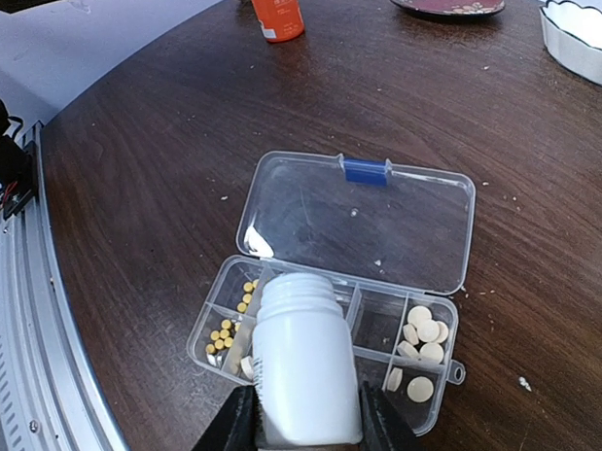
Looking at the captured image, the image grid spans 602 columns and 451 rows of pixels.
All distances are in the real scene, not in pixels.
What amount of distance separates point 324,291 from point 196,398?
0.372 feet

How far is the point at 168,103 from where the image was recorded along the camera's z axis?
35.2 centimetres

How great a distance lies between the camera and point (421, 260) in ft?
0.545

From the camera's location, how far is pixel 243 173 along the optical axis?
9.74 inches

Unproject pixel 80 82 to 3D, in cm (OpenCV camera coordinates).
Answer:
(-45.4, -29.4, 52.9)

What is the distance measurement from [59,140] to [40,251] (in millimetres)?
237

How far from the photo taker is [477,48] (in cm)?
27.9

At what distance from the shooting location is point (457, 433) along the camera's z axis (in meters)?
0.120

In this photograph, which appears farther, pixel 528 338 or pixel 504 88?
pixel 504 88

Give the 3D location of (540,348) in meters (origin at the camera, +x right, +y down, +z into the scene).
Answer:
(0.121, 0.063, 0.129)

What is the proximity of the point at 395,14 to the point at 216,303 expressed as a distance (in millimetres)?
405

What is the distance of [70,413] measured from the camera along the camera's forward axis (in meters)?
0.165

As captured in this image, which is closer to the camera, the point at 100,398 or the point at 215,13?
the point at 100,398

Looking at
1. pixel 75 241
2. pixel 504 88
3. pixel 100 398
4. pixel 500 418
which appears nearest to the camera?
pixel 500 418

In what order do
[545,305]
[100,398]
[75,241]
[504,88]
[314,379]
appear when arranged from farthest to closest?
[75,241]
[504,88]
[100,398]
[545,305]
[314,379]

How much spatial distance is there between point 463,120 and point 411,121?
42 mm

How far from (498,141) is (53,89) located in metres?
0.744

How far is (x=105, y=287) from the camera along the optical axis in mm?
219

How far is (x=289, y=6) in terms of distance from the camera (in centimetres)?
33.4

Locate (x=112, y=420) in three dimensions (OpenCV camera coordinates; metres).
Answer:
(-0.119, 0.122, 0.159)

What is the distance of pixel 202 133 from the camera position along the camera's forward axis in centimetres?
29.3

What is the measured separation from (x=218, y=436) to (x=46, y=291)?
27.3 centimetres
